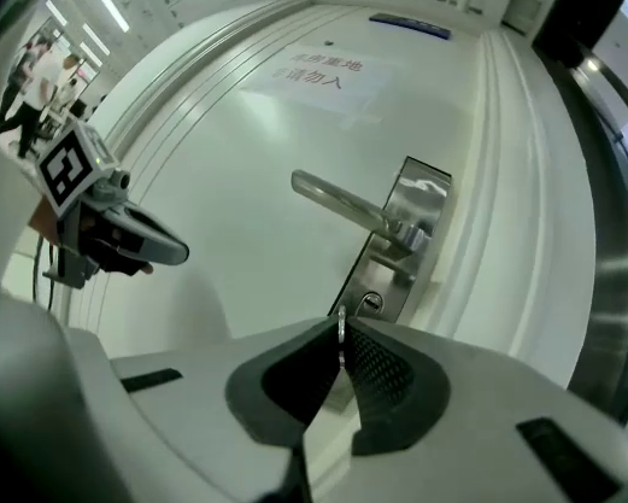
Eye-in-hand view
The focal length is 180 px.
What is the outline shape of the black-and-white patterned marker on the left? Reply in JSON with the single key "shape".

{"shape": "square"}

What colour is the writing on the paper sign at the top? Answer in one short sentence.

The writing is red.

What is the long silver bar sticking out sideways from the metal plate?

a door handle

Range to the keyhole @ (370,304) in centimeters?

18.4

